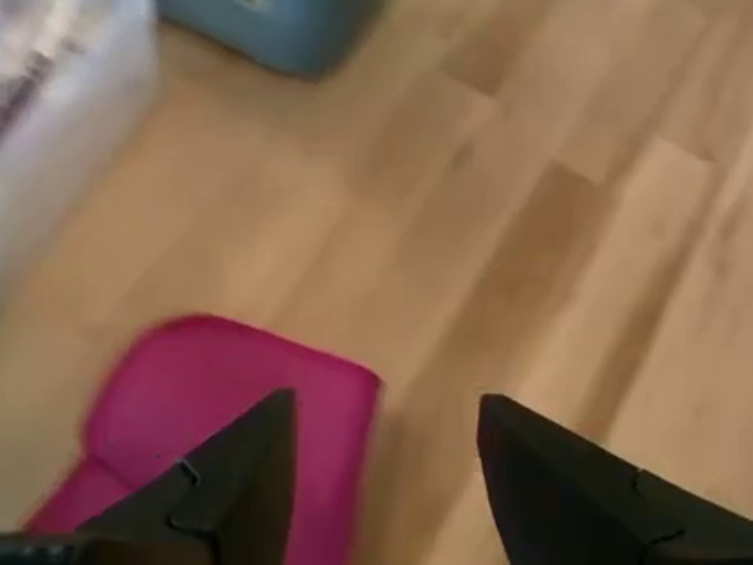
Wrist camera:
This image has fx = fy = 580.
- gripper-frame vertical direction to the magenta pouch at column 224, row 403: Down.
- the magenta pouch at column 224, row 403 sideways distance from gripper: 0.055 m left.
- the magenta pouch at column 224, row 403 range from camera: 0.234 m.
